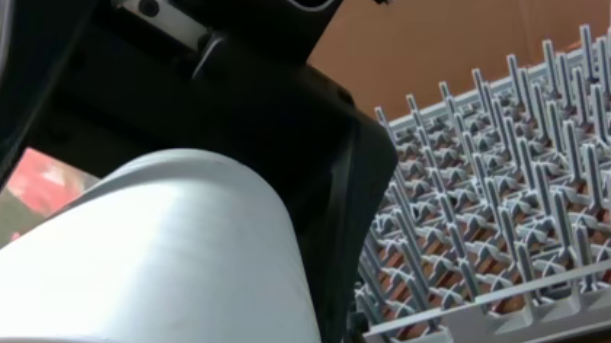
What's the depth to pixel (115, 215) (mm)? Format: JSON
Answer: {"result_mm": 87}
Range to pixel (146, 301) (mm)? Format: JSON
Answer: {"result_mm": 60}
farther from camera: pixel (408, 60) or pixel (576, 295)? Format: JSON
Answer: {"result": "pixel (408, 60)"}
Which of pixel (485, 263) or pixel (453, 124) is the shorter distance from the camera? Format: JSON
Answer: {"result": "pixel (485, 263)"}
How far does pixel (595, 226) lie from the point of view of this shot (mm)? Format: JSON
Answer: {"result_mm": 499}
